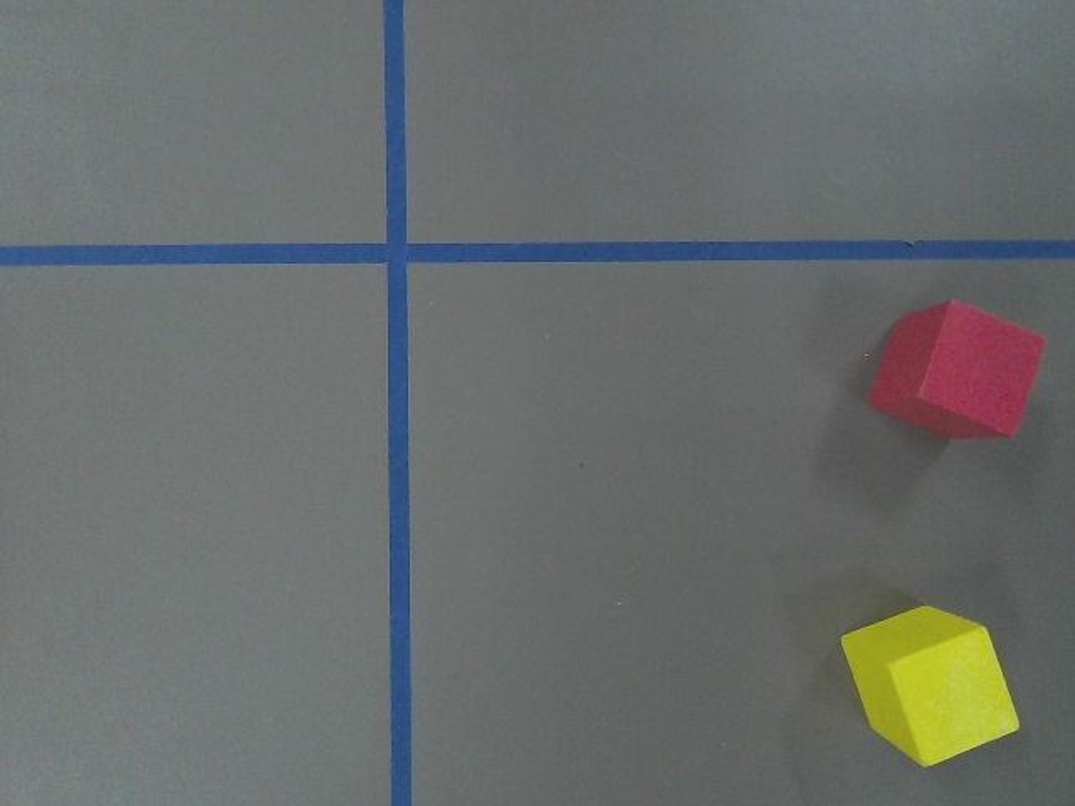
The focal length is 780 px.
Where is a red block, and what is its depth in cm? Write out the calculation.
Location: (958, 373)
Opposite edges: (937, 431), (980, 309)
Span in pixels = √((980 − 937)² + (431 − 309)²) = 129 px
Actual span ≈ 6.3 cm
Depth = focal length × actual span ÷ span in pixels = 780 × 6.3 ÷ 129 = 38.1 cm
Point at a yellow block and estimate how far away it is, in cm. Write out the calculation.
Location: (924, 664)
Opposite edges: (905, 611), (955, 754)
Span in pixels = √((955 − 905)² + (754 − 611)²) = 151 px
Actual span ≈ 6.9 cm
Depth = focal length × actual span ÷ span in pixels = 780 × 6.9 ÷ 151 = 35.6 cm
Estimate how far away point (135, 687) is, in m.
0.379
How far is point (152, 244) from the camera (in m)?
0.388
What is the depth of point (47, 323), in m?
0.383
